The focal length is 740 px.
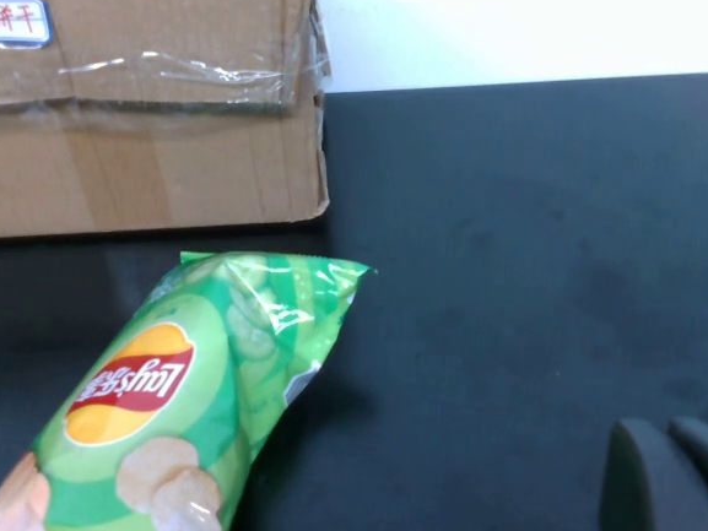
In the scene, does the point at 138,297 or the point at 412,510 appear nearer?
the point at 412,510

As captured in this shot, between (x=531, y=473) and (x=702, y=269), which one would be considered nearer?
(x=531, y=473)

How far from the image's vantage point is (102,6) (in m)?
0.382

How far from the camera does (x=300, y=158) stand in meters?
0.472

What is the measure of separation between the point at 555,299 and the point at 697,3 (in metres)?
0.368

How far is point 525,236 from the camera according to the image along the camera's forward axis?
1.558ft

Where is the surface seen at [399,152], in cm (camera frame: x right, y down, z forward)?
(3.4, -8.5, 55.8)

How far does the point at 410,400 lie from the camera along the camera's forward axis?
37.3 centimetres

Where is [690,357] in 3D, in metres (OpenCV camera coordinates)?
(0.175, 0.048, 0.388)

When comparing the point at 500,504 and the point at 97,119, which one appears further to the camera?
the point at 97,119

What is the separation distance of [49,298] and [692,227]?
39.7cm

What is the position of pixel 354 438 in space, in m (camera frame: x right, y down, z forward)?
(0.000, 0.083, 0.357)

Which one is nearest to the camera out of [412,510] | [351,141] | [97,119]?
[412,510]

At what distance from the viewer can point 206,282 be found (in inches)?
14.07

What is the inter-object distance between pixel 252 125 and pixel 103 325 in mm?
145

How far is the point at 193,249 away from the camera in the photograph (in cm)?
47.8

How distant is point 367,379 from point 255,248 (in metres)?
0.138

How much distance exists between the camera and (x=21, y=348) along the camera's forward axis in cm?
41.0

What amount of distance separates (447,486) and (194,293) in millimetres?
147

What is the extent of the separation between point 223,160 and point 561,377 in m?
0.239

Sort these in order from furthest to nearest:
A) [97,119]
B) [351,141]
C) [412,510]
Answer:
[351,141] > [97,119] > [412,510]

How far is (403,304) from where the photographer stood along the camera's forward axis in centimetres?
42.9

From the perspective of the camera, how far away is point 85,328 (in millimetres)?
420
